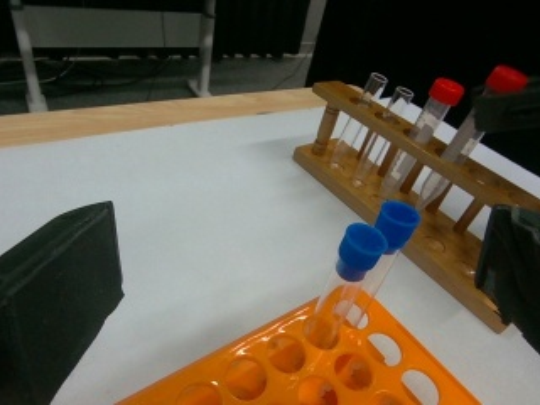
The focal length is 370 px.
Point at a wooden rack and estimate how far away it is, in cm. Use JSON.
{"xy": [442, 248], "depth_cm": 30.0}
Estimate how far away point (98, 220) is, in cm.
7.7
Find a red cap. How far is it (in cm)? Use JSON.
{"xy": [508, 80], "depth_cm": 22.8}
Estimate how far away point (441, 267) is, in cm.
28.3
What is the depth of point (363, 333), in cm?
18.3
